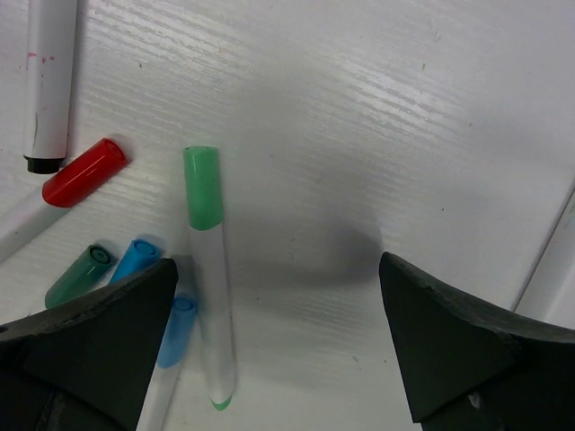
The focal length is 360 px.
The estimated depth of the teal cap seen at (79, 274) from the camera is 140 mm.
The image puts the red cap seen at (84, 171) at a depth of 127 mm.
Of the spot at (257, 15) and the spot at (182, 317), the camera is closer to the spot at (257, 15).
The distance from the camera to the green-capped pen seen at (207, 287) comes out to 152 mm.
